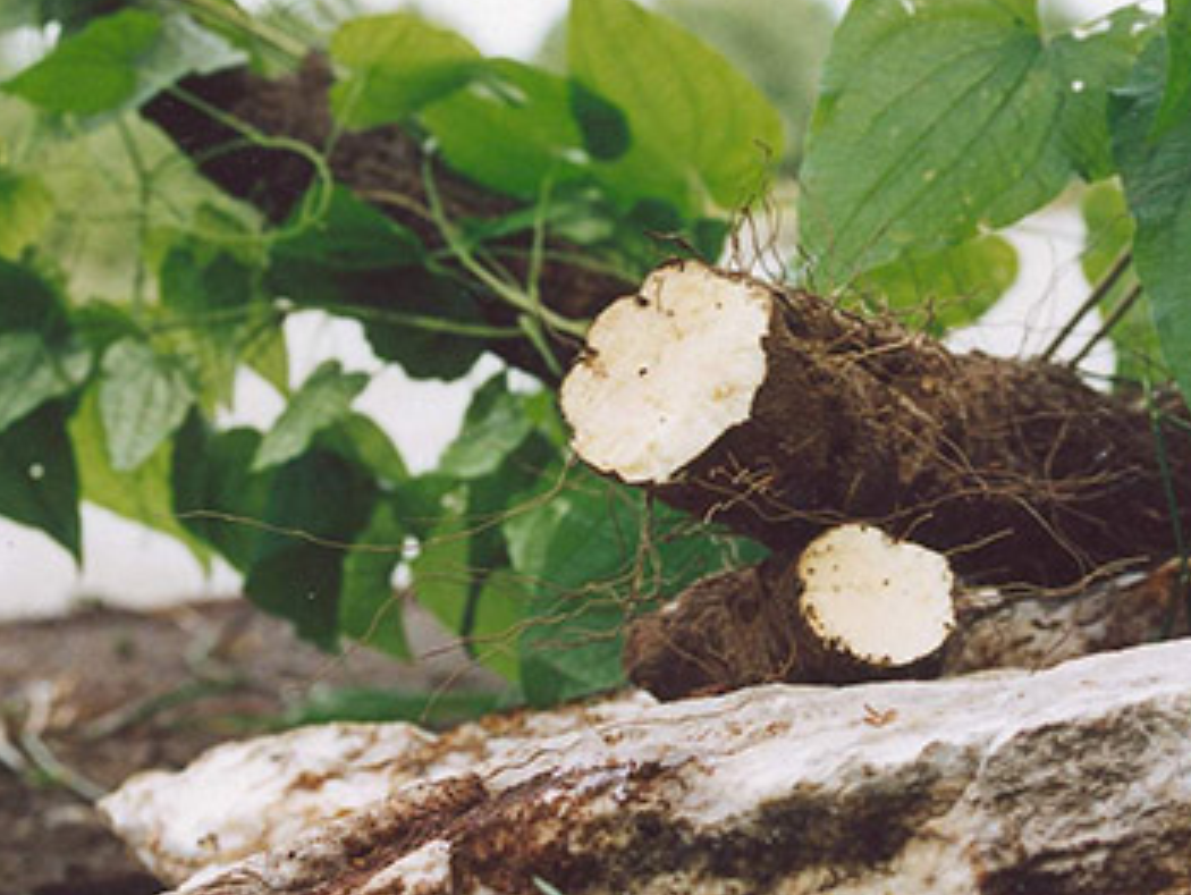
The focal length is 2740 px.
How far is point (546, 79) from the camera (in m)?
0.79
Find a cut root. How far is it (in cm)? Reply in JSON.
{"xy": [903, 440], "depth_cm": 59.9}
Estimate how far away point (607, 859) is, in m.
0.51
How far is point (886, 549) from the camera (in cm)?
58.5
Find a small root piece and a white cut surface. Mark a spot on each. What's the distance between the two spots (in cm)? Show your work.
Small root piece: at (801, 621), depth: about 58.4 cm
White cut surface: at (668, 372), depth: about 55.6 cm
Difference in the image plane: about 5.9 cm
Depth difference = 58.4 - 55.6 = 2.8 cm
Distance = sqrt(difference in the image plane^2 + depth difference^2) = sqrt(5.9^2 + 2.8^2) = 6.5 cm
